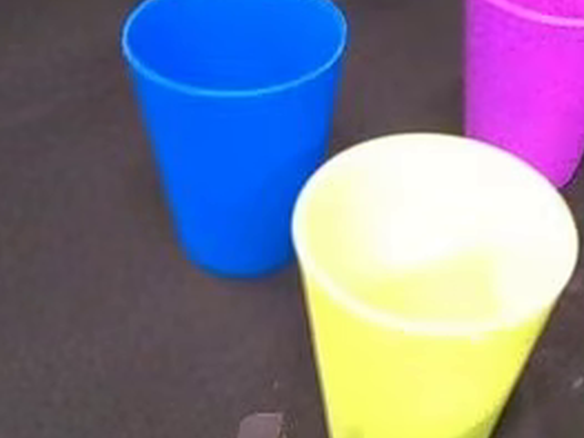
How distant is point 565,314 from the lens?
0.281m

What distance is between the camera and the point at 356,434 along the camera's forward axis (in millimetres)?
221

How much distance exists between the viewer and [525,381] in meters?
0.263

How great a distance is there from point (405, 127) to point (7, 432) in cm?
18.5

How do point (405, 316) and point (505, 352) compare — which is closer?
point (505, 352)

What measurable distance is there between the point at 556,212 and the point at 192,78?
5.44 inches

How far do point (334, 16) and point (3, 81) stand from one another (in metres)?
0.175

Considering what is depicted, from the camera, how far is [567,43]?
0.266 m

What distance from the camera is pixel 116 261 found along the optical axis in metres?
0.301

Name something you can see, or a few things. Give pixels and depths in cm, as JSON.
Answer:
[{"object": "blue cup", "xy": [238, 116], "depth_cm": 23.6}, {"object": "purple cup", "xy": [554, 50], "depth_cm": 26.8}, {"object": "yellow-green cup", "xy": [427, 303], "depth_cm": 23.8}]

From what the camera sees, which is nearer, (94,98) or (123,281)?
(123,281)

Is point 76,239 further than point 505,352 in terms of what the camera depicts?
Yes

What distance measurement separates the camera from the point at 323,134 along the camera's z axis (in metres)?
0.265

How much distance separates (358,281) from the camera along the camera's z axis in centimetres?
22.8

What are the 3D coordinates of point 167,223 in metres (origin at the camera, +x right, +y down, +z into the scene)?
(-0.043, 0.001, 0.315)

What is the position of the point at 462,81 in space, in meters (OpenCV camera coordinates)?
(0.075, -0.061, 0.377)

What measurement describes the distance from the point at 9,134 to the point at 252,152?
0.141m

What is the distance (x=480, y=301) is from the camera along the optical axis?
231 millimetres
